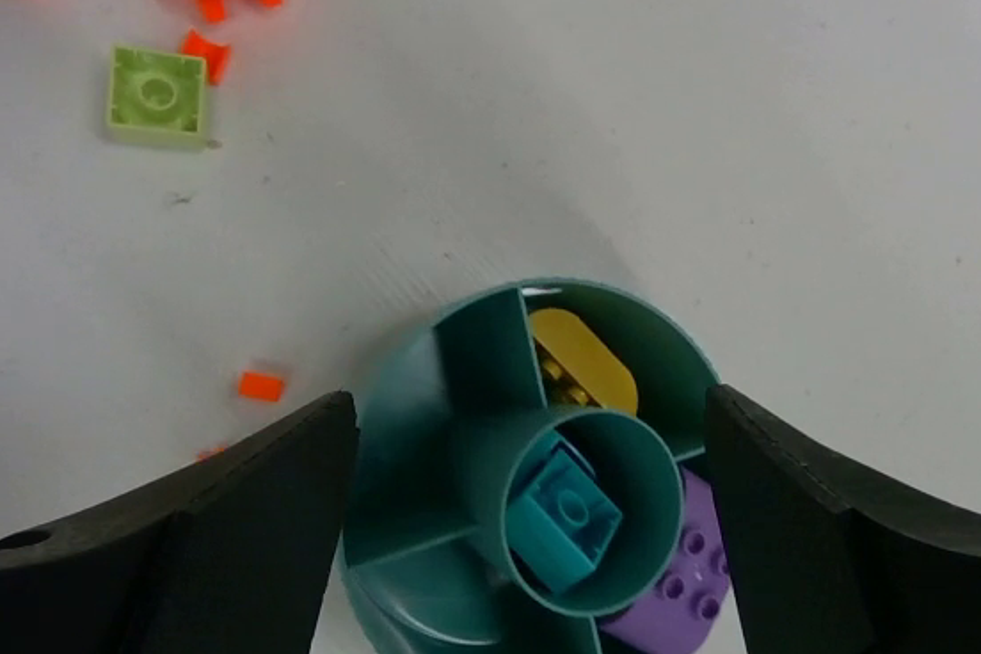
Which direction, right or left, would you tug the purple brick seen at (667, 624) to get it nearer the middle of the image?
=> Left
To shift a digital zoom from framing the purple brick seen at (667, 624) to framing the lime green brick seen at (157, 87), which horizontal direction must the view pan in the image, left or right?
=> Left
